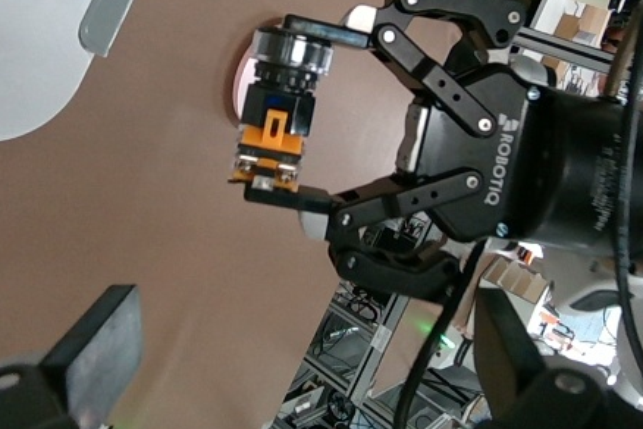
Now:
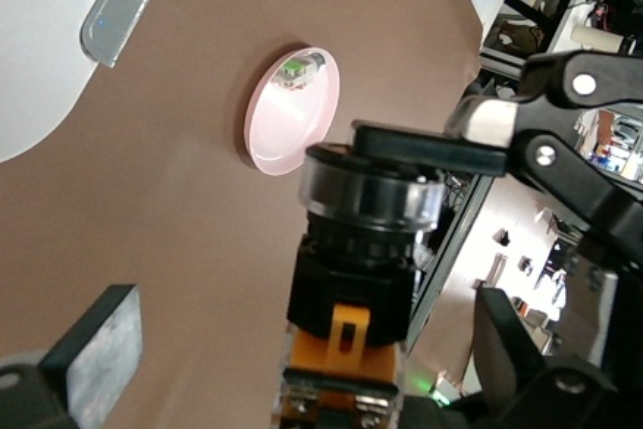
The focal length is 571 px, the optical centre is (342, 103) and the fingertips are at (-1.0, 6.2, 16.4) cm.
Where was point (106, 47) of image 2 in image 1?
[100, 41]
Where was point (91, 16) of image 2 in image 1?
[86, 19]
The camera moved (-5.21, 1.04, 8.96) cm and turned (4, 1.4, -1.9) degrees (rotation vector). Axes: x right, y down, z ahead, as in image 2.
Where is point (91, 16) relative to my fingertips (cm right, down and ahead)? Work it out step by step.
In image 1: (86, 19)
Lens distortion: small
Without the rotation = (86, 19) rotated by (-4, -1.4, 1.9) degrees = (74, 50)
Disparity in y = 50 - 16 = 34 px
Pixels from centre = 50 - 103 = -53 px
Depth = (focal length * move down - pixels from centre * move ahead) / disparity = (571 * 1.04 - (-53) * 8.96) / 34 = (593.84 - (-474.88)) / 34 = 1068.72 / 34 = 31.4 cm
Right of the camera = (x - centre x) * depth / focal length = (91 - 342) * 31.4 / 571 = -13.8 cm
Down from the camera = (y - centre y) * depth / focal length = (16 - 103) * 31.4 / 571 = -4.8 cm
From the fingertips = (right, down, depth) - fingertips = (-13.8, -4.8, 31.4) - (-1.0, 6.2, 16.4) = (-12.8, -11.0, 15.0) cm
Between the fingers? no
